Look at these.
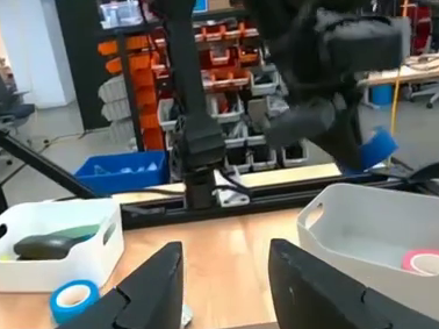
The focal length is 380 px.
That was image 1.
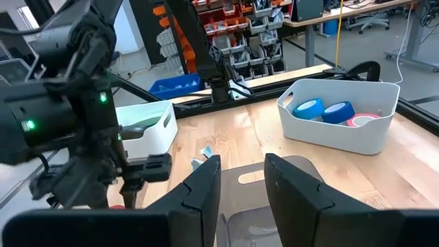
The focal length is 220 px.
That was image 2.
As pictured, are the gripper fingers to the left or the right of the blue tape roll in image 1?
right
